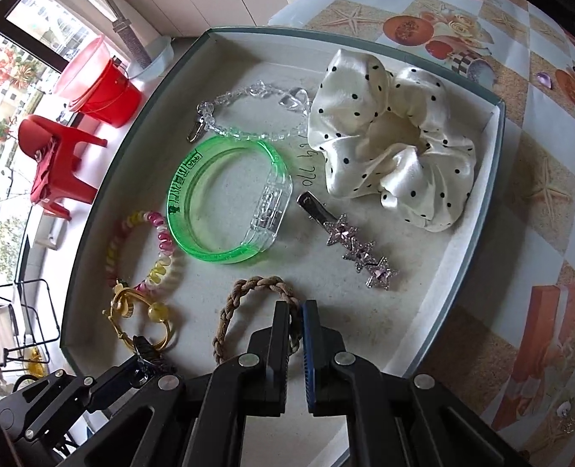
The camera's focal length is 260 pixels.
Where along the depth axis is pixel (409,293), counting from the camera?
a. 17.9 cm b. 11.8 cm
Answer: b. 11.8 cm
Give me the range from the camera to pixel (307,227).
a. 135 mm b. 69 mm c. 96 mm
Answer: a. 135 mm
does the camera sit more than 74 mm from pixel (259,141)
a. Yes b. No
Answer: a. Yes
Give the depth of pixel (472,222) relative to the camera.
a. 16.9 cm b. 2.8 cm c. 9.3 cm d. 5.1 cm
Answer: c. 9.3 cm
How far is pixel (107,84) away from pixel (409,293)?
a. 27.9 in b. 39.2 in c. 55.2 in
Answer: c. 55.2 in
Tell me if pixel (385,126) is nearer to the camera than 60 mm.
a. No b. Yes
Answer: a. No
